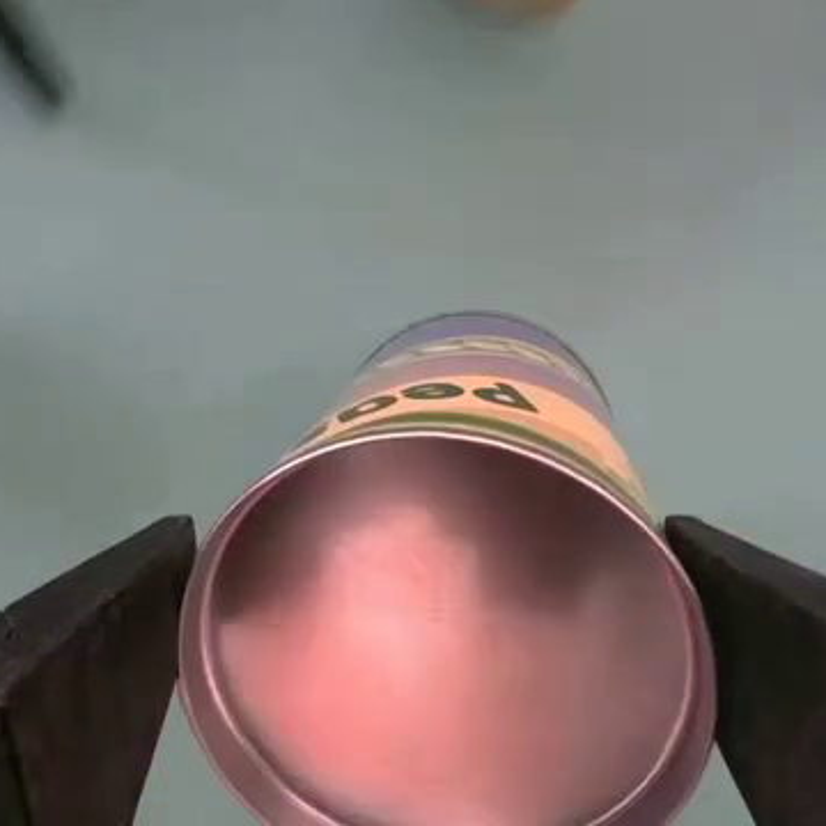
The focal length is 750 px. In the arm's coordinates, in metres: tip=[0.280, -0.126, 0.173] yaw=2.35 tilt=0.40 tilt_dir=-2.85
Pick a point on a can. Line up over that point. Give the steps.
Can: at (457, 599)
Spot straight below the gripper: (428, 549)
Gap right in the picture ≈ 0.002 m
Gap up in the picture ≈ -0.005 m
Picture right, in the arm's axes = (cos(yaw), sin(yaw)) = (cos(2.35), sin(2.35)) = (-0.703, 0.711)
Picture up, in the arm's axes = (-sin(yaw), cos(yaw)) = (-0.711, -0.703)
Move = gap right × picture right + gap up × picture up = 0.002 × (-0.703, 0.711) + (-0.005) × (-0.711, -0.703) = (0.002, 0.005) m
Goal = tip + move = (0.280, -0.126) + (0.002, 0.005) = (0.282, -0.121) m
Length of the move = √(0.002² + 0.005²) = 0.005 m
Lined up to begin with (within 0.02 m)? 0.005 < 0.02, so yes
